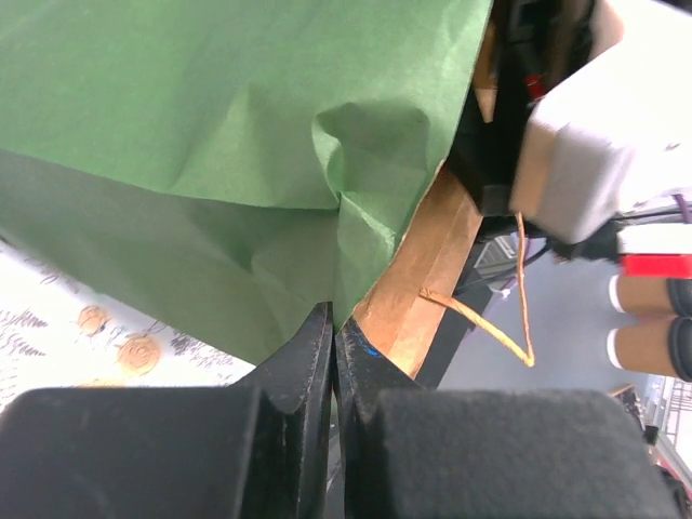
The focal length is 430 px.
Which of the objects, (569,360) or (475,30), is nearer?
(475,30)

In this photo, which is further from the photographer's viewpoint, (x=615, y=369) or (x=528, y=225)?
(x=615, y=369)

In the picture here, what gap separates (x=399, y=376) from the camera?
0.084 metres

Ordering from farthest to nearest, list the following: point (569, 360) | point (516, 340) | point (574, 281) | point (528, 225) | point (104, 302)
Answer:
point (574, 281) → point (569, 360) → point (516, 340) → point (104, 302) → point (528, 225)

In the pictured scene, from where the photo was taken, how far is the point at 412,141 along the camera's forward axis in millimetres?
107

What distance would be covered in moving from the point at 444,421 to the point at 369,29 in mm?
111

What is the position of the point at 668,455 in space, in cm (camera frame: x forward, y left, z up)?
(64.0, -50.6, -29.4)

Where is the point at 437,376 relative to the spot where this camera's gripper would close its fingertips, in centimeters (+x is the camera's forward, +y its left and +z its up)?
(29.7, -10.6, -10.1)

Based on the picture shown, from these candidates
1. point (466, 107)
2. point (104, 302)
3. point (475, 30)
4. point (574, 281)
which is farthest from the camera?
point (574, 281)

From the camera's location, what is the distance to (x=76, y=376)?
27.5cm

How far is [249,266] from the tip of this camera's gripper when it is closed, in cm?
3.4

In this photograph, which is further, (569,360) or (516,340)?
(569,360)

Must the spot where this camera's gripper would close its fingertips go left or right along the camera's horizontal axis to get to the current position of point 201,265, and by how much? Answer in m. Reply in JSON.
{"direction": "left", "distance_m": 0.049}

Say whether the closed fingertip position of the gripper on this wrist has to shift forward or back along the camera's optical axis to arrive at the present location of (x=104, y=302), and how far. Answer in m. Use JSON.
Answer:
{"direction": "forward", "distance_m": 0.142}

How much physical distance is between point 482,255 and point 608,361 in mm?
316

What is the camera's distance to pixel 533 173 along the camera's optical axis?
0.397 ft

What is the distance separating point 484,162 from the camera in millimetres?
184

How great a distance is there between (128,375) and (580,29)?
313 mm

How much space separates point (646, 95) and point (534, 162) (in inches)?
1.14

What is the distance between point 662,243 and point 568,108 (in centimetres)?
5.5

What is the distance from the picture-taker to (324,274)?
0.419 ft

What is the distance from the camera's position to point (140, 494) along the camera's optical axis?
2.9 centimetres

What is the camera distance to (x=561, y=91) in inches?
4.33

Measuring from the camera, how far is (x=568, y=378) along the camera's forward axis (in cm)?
57.9

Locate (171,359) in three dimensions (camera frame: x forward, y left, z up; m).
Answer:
(0.309, 0.121, -0.070)

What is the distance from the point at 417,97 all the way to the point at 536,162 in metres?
0.040

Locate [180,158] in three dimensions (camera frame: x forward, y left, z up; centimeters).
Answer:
(13.1, 4.9, 3.3)
